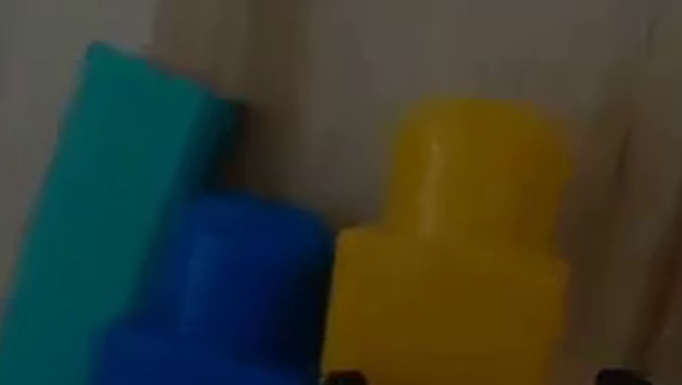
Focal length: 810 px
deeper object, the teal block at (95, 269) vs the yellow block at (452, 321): teal block
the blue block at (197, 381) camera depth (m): 0.12
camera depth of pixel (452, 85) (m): 0.14
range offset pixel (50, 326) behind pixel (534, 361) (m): 0.03
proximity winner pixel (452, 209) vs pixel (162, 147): pixel (452, 209)
